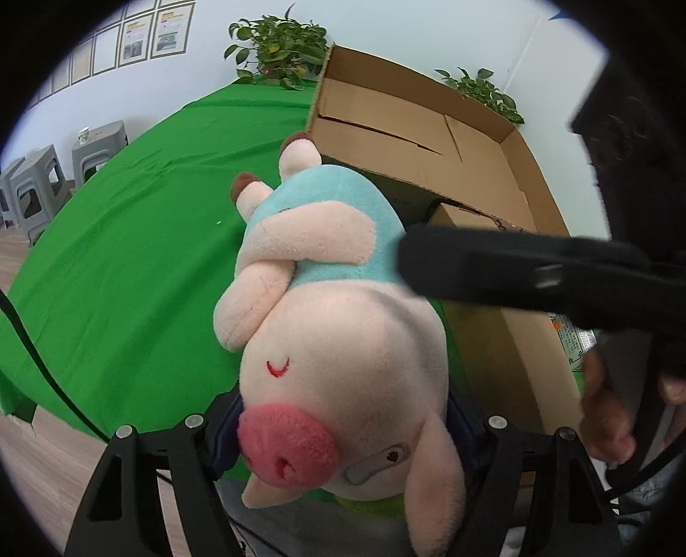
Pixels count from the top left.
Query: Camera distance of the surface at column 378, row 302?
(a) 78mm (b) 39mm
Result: (a) 78mm
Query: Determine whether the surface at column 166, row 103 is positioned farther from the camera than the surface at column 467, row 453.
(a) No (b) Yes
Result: (b) Yes
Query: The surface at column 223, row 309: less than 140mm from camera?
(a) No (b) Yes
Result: (b) Yes
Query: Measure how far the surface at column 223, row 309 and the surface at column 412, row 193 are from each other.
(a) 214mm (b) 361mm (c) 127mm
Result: (a) 214mm
